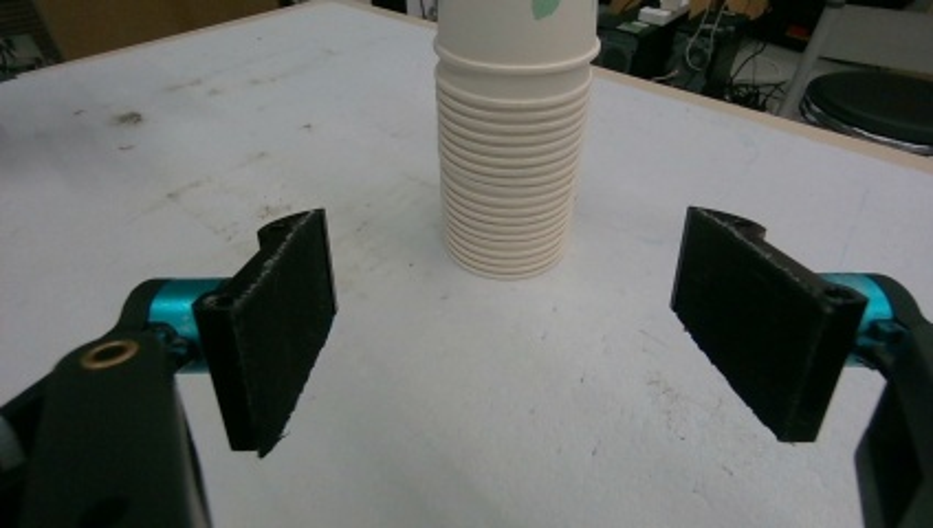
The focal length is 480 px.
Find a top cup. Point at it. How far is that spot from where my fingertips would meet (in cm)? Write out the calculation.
Where the fingertips would meet: at (503, 300), depth ≈ 11.2 cm
Top cup: at (513, 36), depth ≈ 17.8 cm
Forward = object depth − fingertip depth = 17.8 − 11.2 = 6.6 cm
Right of the fingertips ≈ 0.9 cm
Down from the fingertips ≈ -9.4 cm
Straight-line distance = √(forward² + right² + down²) = √(6.6² + 0.9² + (-9.4)²) = 11.5 cm
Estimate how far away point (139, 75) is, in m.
0.471
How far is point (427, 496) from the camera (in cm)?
17.5
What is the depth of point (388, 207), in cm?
30.6
